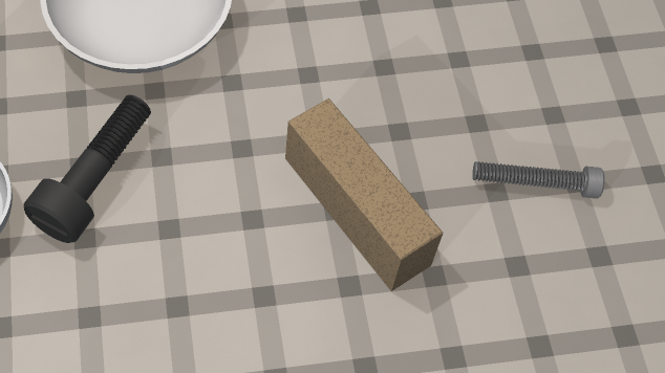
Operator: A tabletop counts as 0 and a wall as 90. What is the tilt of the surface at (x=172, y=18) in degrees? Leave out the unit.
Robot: 0
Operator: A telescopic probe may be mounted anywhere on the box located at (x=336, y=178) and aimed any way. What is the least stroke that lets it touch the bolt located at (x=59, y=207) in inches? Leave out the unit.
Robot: 2.8
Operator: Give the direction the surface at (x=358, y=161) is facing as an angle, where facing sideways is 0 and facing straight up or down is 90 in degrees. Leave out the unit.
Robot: 90
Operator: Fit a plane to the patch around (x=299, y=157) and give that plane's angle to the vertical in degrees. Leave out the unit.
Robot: 0
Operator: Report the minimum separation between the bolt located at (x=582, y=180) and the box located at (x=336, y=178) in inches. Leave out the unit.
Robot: 1.7
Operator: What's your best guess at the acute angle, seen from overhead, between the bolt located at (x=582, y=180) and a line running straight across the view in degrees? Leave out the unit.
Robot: 4
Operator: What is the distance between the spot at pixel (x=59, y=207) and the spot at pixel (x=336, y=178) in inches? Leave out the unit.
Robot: 5.0
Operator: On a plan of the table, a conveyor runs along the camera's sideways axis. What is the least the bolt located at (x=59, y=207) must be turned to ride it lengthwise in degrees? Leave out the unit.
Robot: 62
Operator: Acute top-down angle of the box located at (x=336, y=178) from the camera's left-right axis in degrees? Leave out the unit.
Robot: 54
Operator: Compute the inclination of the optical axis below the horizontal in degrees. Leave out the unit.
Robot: 61
